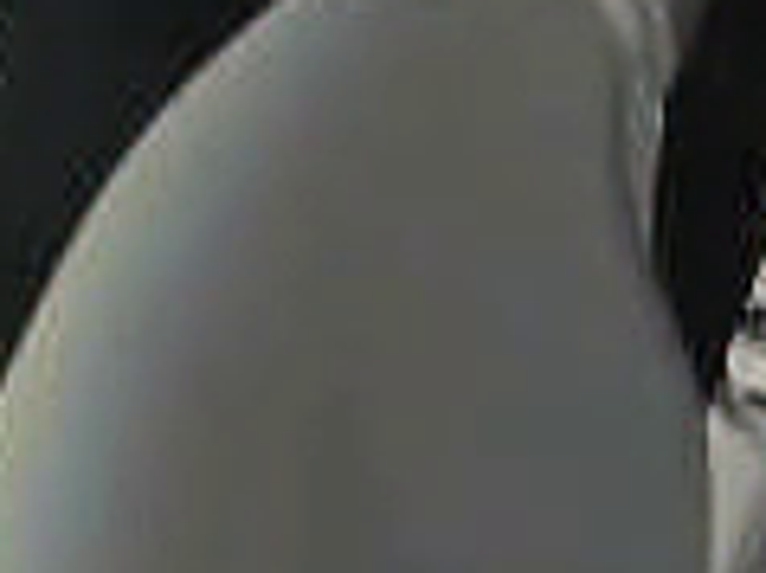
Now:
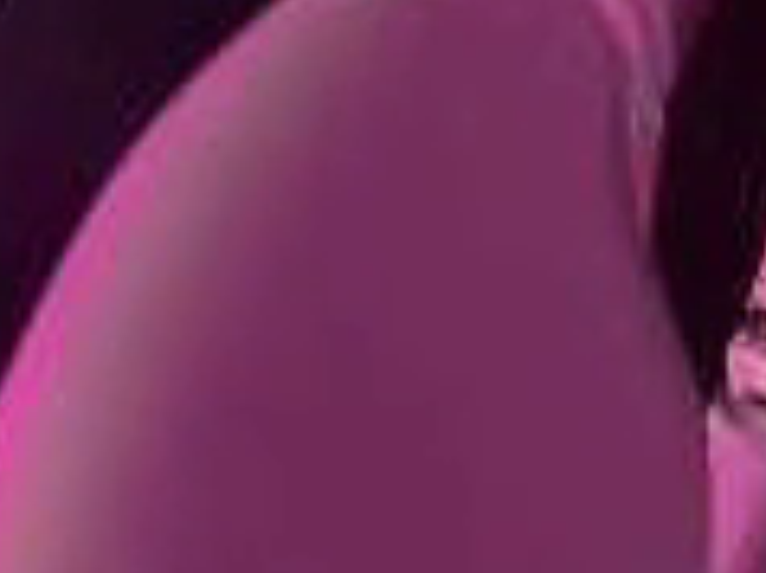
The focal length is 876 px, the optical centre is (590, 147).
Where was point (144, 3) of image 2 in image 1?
out of view
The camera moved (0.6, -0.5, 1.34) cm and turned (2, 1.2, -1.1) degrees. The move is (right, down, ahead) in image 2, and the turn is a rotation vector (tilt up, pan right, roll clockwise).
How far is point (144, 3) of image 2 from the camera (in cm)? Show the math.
Same point in image 1: out of view, so can't triangulate
Depth by eye ~ 89.0 cm
